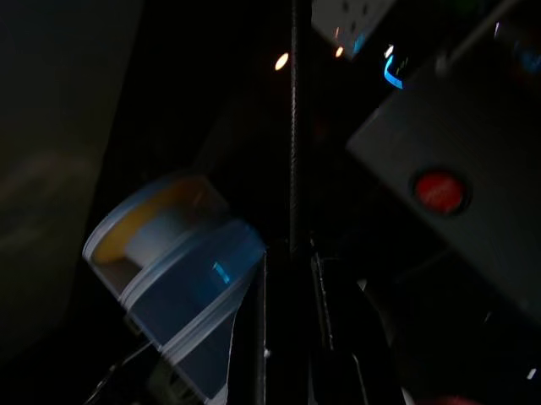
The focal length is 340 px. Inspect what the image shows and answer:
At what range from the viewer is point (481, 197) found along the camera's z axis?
278mm

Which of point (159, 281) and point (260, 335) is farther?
point (159, 281)

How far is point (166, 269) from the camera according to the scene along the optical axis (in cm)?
50.1

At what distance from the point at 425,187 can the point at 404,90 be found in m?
0.084

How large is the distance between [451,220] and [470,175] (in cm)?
4.3

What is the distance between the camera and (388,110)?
29.0 centimetres

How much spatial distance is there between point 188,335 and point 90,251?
0.644ft

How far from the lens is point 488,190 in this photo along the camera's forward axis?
0.274 m

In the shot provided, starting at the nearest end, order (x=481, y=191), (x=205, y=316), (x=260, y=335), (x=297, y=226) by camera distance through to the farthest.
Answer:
(x=260, y=335)
(x=297, y=226)
(x=481, y=191)
(x=205, y=316)

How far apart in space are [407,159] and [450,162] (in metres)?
0.033

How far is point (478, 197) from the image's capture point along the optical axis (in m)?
0.279

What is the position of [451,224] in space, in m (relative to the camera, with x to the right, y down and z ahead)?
(0.157, 0.025, 0.296)

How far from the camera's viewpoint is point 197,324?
47.6 cm

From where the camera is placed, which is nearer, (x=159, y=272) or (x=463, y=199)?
(x=463, y=199)

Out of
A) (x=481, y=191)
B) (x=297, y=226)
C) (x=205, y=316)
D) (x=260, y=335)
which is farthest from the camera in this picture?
(x=205, y=316)

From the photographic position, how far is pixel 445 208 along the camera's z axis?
0.293 metres

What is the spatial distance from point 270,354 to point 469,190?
27.0cm

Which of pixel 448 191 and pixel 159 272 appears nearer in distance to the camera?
pixel 448 191

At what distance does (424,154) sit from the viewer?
0.941 ft

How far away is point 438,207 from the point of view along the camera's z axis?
296 millimetres

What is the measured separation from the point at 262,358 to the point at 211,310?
43.6 centimetres

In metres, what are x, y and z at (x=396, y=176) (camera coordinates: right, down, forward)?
(0.112, -0.017, 0.306)

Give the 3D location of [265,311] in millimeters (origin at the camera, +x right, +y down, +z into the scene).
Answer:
(-1, 26, 75)
